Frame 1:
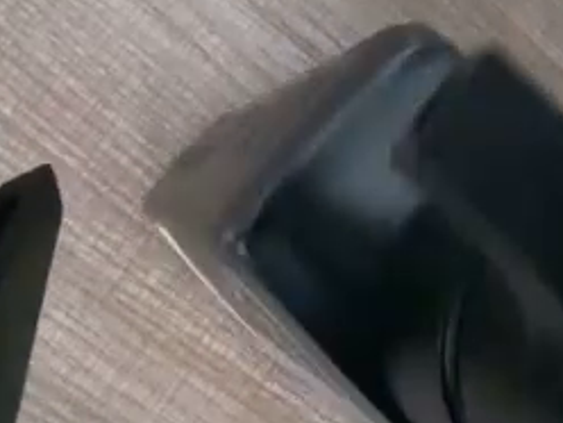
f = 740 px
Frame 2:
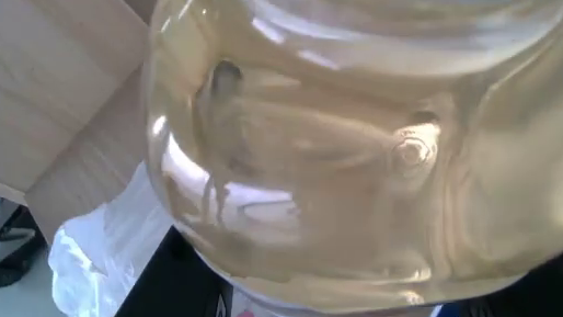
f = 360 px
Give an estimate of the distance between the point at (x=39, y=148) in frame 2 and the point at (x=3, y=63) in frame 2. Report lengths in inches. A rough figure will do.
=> 5 inches.
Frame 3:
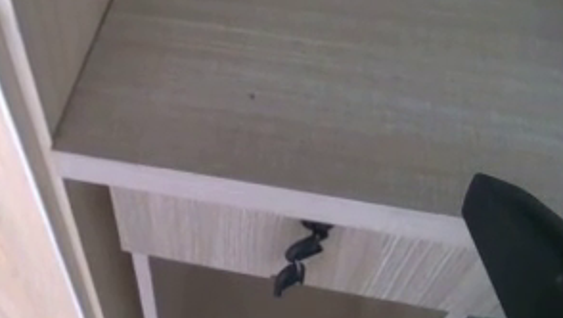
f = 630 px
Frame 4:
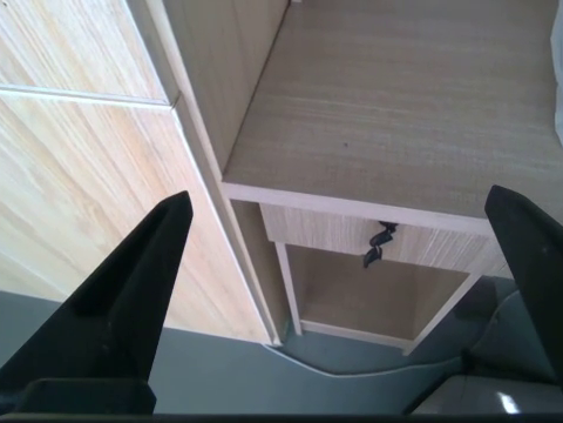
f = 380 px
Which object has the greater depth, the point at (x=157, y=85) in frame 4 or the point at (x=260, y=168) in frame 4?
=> The point at (x=260, y=168) in frame 4.
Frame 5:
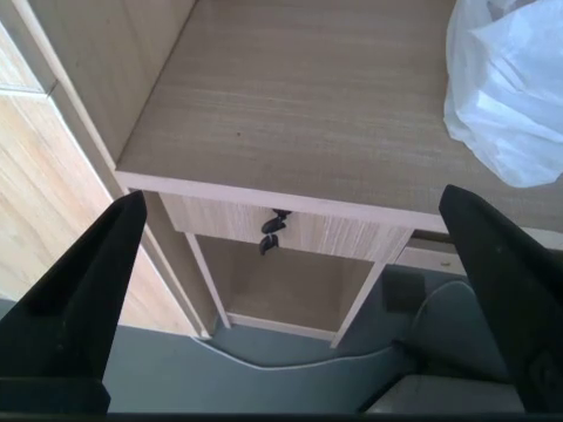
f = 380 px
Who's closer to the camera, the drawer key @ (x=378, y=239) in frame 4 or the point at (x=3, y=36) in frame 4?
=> The point at (x=3, y=36) in frame 4.
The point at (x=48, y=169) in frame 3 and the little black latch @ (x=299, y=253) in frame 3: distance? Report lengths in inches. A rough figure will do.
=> 7 inches.
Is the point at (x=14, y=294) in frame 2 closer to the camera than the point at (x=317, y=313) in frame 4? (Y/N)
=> N.
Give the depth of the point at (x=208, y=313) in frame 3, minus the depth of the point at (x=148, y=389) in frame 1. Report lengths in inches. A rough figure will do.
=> 28 inches.
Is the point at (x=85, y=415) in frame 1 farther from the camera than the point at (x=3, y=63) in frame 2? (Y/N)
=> N.
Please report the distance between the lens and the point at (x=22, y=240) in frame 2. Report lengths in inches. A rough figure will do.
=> 61 inches.
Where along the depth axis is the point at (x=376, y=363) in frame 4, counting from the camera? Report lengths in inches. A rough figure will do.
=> 35 inches.
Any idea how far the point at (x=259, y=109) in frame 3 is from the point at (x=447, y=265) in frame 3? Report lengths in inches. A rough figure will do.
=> 6 inches.
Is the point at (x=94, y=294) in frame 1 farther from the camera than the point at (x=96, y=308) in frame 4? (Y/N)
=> Y.
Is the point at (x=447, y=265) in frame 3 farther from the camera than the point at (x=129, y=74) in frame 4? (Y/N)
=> Y.
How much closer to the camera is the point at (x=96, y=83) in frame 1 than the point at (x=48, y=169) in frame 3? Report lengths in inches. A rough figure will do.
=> 8 inches.
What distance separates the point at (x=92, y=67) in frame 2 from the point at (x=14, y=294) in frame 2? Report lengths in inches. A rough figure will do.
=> 57 inches.
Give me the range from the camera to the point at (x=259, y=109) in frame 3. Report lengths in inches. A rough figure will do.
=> 16 inches.
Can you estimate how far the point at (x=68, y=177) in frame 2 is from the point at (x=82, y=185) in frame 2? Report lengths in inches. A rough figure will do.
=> 2 inches.
